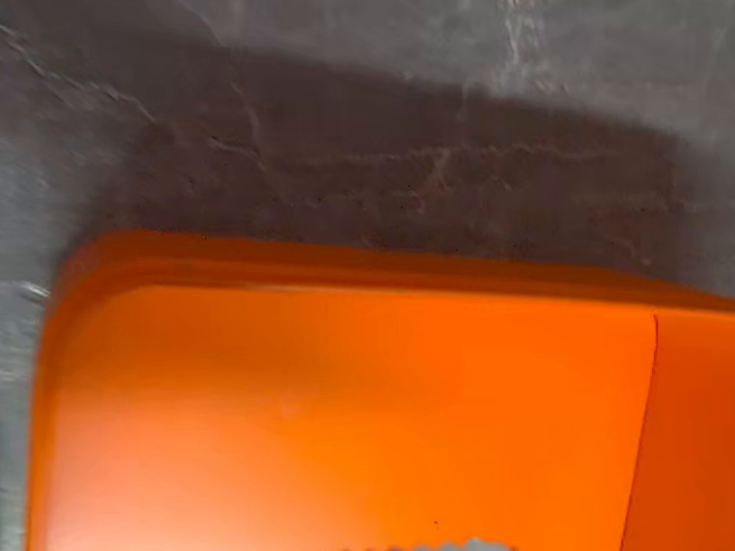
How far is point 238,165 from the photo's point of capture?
0.195 m

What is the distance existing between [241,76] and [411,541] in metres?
0.136

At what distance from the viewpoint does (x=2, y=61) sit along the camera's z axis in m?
0.170

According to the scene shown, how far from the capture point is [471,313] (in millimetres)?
224

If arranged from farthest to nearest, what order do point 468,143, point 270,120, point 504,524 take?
point 504,524, point 468,143, point 270,120

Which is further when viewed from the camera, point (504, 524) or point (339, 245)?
point (504, 524)

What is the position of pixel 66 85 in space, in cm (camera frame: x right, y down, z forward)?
(-7.3, -4.3, 17.6)

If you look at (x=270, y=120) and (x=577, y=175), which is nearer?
(x=270, y=120)

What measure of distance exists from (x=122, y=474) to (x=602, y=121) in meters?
0.166

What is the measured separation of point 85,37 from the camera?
0.579 feet

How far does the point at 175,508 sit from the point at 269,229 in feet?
0.247

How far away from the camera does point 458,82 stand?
0.215m

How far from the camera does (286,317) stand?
0.203 metres

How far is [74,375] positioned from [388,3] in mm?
122

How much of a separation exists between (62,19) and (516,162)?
128mm

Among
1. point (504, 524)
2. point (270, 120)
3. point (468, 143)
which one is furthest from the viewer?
point (504, 524)

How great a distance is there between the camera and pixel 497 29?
217 mm

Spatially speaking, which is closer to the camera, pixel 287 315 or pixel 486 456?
pixel 287 315

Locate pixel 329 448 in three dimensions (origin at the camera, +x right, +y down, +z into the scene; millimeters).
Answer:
(-12, 46, 214)

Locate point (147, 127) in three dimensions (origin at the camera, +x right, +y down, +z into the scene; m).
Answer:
(-0.056, -0.035, 0.185)

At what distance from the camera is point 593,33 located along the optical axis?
0.228 meters

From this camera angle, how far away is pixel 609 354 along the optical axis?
0.805 feet

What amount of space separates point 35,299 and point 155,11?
2.86 inches
